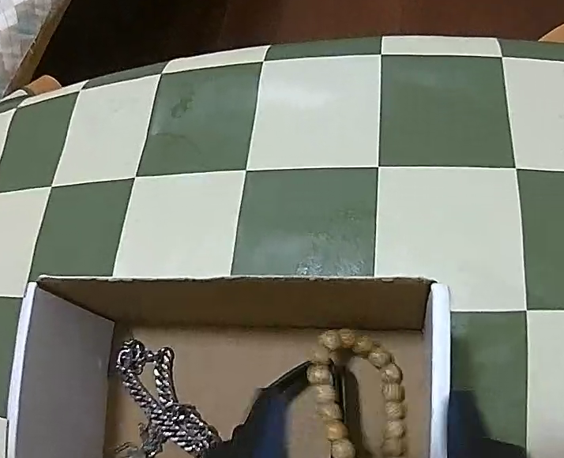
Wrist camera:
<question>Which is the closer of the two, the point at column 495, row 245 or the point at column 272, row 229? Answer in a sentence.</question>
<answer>Of the point at column 495, row 245 and the point at column 272, row 229, the shallower in depth is the point at column 495, row 245.</answer>
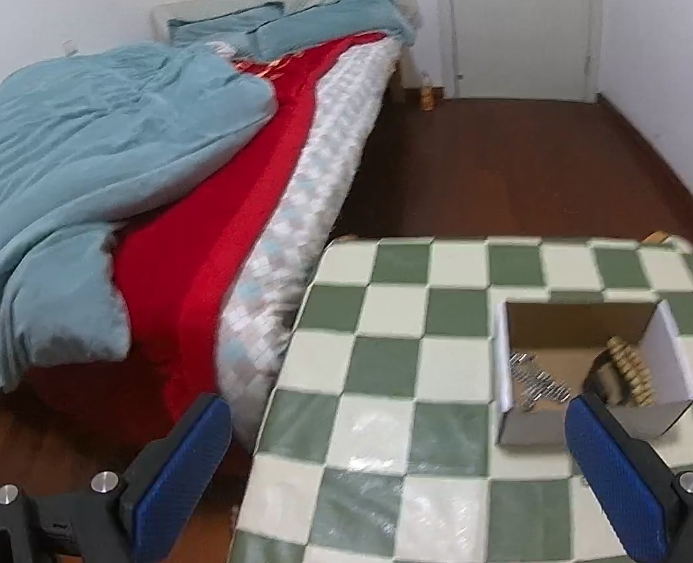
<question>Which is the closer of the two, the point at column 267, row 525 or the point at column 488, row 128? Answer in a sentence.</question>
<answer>Of the point at column 267, row 525 and the point at column 488, row 128, the shallower in depth is the point at column 267, row 525.</answer>
